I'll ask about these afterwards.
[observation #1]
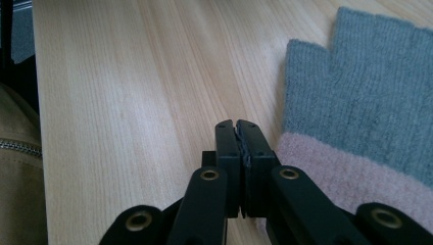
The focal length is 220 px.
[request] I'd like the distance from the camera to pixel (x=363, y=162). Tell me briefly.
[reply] I'd say 9.6 centimeters.
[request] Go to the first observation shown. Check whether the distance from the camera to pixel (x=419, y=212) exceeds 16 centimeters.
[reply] No
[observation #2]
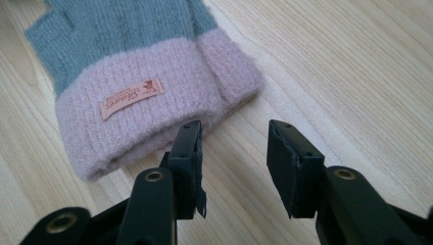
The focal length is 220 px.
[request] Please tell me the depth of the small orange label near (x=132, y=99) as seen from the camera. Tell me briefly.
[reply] About 11.6 centimeters.
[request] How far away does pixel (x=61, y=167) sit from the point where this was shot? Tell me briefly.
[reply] Depth: 13.6 centimeters.
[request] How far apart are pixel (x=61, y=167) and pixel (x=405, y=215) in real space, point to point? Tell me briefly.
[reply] My estimate is 16.6 centimeters.
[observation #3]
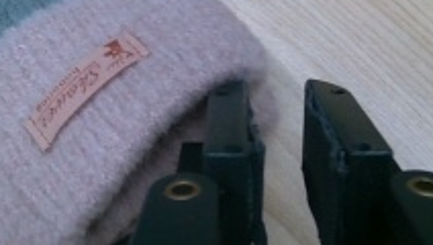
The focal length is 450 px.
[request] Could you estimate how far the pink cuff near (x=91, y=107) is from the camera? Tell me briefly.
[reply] Estimated at 9.9 centimeters.
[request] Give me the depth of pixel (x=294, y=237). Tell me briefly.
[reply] Roughly 13.2 centimeters.
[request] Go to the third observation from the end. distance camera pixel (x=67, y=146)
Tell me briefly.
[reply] About 13.6 centimeters from the camera.
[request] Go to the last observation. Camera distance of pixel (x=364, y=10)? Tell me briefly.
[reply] It's about 15.0 centimeters away.
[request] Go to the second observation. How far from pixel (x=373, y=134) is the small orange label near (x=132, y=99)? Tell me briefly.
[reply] Straight line: 14.7 centimeters.
